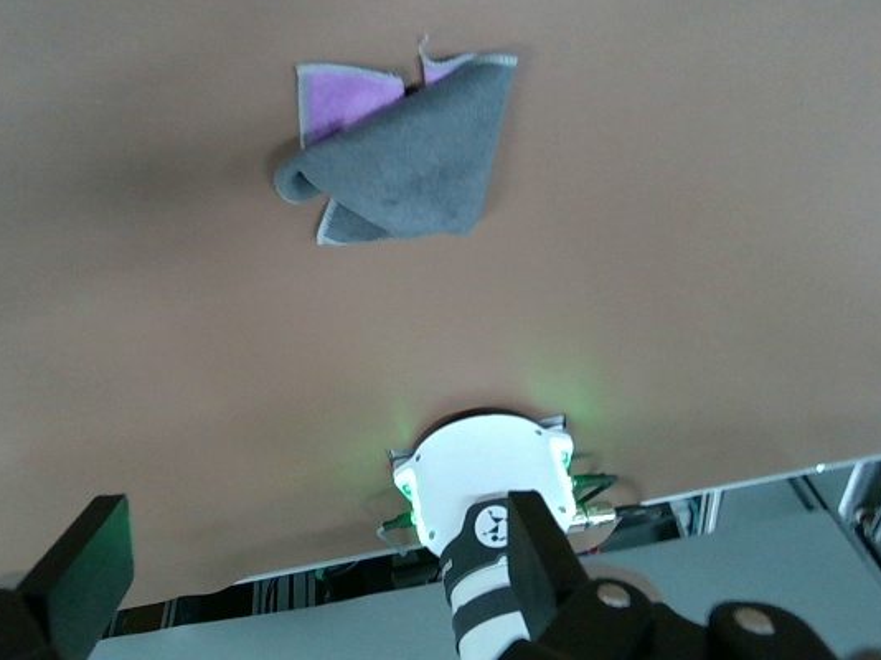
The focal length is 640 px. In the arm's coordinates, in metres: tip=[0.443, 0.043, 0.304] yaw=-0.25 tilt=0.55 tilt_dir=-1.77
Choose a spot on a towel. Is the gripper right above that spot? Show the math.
Towel: at (401, 164)
Spot straight below the gripper: (325, 61)
Gap right in the picture ≈ 0.048 m
Gap up in the picture ≈ -0.060 m
Picture right, in the arm's axes = (cos(yaw), sin(yaw)) = (cos(-0.25), sin(-0.25)) = (0.969, -0.247)
Picture up, in the arm's axes = (-sin(yaw), cos(yaw)) = (0.247, 0.969)
Move = gap right × picture right + gap up × picture up = 0.048 × (0.969, -0.247) + (-0.060) × (0.247, 0.969) = (0.032, -0.070) m
New position = tip + move = (0.443, 0.043) + (0.032, -0.070) = (0.475, -0.027) m
Distance to move = √(0.032² + (-0.070)²) = 0.077 m
Lined up (within 0.02 m)? 0.077 ≥ 0.02, so no
